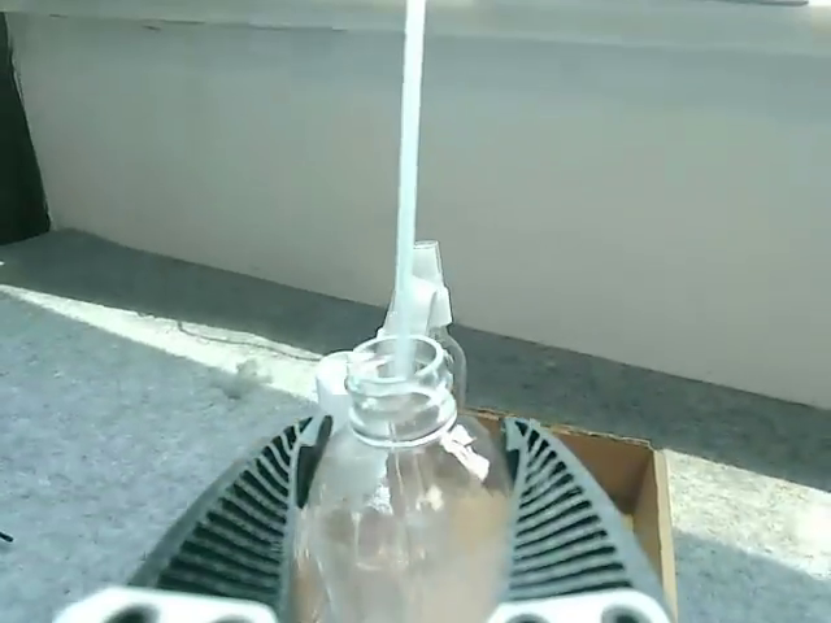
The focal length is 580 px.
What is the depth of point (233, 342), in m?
0.479
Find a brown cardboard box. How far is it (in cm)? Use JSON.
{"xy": [630, 470], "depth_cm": 31.7}
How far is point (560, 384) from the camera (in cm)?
44.1
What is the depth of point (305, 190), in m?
0.541
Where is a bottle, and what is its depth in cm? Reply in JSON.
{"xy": [408, 502], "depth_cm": 10.8}
